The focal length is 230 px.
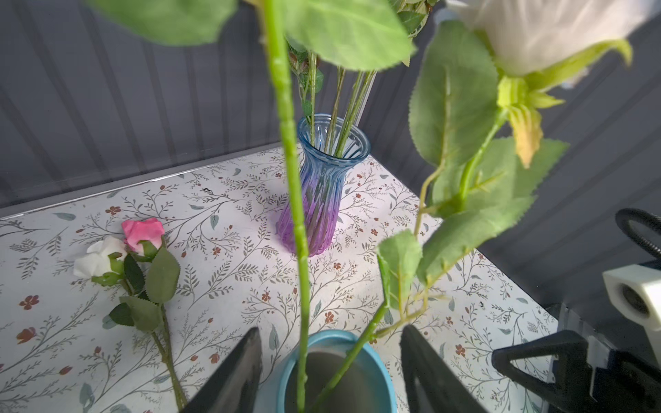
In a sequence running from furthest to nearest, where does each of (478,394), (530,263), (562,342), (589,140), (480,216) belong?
(530,263) → (589,140) → (478,394) → (562,342) → (480,216)

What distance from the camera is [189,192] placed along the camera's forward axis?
17.80 inches

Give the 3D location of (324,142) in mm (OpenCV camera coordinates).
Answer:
(-9, -89, 341)

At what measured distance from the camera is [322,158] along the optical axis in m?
0.28

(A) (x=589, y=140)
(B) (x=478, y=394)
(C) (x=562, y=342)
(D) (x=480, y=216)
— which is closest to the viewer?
(D) (x=480, y=216)

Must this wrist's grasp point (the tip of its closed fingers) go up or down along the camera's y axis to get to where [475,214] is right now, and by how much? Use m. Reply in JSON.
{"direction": "up", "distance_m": 0.048}

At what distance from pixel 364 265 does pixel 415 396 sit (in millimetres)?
382

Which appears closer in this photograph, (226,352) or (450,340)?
(226,352)

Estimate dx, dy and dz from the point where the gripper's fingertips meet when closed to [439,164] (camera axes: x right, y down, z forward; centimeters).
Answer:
(5.3, -7.0, 1.8)

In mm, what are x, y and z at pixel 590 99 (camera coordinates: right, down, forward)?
(458, -177, 408)

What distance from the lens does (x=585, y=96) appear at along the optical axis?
1.344ft

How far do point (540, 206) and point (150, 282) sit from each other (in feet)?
2.43

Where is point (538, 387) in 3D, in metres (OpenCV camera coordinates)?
(0.193, 0.157, 0.215)

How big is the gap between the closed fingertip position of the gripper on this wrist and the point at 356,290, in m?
0.34

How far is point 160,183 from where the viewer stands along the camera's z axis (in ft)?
1.47

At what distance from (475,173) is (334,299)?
33.8 cm

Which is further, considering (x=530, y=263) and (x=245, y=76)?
(x=530, y=263)

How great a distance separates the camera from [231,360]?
7.4 centimetres

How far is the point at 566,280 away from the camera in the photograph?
1.709ft

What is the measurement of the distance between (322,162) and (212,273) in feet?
0.81

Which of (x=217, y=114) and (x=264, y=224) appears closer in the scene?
(x=264, y=224)

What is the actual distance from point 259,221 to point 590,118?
2.074 feet

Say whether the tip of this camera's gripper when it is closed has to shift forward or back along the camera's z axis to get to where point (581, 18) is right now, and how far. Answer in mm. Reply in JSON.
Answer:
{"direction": "back", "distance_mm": 19}

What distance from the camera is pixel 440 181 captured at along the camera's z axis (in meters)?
0.11

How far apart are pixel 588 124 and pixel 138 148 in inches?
32.79

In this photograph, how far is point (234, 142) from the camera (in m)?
0.57

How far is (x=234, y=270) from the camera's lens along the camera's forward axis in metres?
0.38
